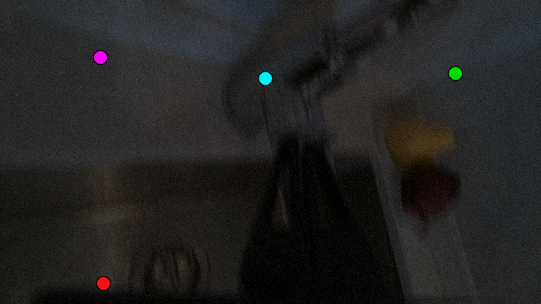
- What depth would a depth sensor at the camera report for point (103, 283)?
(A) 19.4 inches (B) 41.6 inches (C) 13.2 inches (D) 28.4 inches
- C
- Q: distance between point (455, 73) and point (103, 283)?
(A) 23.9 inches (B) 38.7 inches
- A
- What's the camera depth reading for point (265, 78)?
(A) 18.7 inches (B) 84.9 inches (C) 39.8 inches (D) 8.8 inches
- D
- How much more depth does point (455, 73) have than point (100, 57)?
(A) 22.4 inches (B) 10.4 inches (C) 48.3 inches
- B
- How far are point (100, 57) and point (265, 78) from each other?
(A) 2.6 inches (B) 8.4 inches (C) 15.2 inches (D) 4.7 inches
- D
